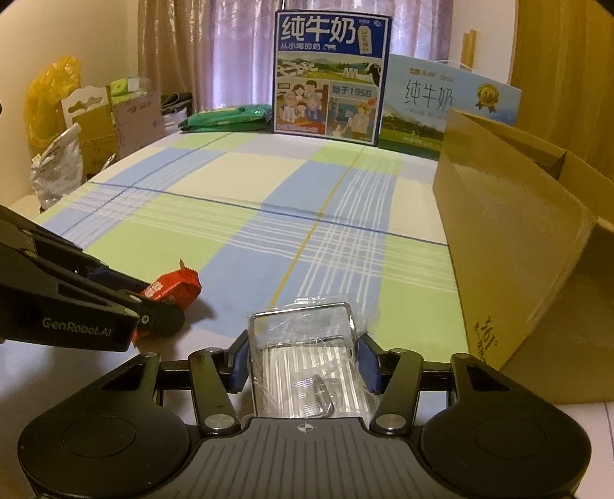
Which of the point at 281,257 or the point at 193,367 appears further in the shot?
the point at 281,257

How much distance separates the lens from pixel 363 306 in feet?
0.694

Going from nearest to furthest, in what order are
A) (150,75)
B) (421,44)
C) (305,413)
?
(305,413), (421,44), (150,75)

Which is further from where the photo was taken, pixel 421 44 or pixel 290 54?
pixel 421 44

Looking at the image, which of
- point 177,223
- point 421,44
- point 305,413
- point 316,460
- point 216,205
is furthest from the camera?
point 421,44

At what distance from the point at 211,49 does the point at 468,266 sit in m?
1.690

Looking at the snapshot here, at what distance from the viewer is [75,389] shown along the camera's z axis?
127 millimetres

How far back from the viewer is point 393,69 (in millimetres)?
457

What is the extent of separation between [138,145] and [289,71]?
926 millimetres

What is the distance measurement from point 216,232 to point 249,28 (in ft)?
4.907

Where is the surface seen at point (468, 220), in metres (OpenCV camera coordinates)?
(0.141, -0.027, 0.230)

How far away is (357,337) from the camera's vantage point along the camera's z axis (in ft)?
0.411

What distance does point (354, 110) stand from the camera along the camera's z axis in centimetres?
52.8

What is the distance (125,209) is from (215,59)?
4.794 feet

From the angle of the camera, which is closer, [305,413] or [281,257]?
[305,413]

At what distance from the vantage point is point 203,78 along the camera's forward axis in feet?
4.501

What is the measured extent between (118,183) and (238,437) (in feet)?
1.520

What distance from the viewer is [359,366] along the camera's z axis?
0.383ft

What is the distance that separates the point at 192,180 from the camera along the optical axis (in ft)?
1.271

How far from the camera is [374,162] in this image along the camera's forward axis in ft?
1.570

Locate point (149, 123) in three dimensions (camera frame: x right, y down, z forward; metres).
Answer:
(-0.729, -0.600, 1.134)

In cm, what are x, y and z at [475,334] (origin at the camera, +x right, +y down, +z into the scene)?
(11.6, 5.6, 17.1)

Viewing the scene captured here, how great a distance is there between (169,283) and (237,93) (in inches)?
62.69
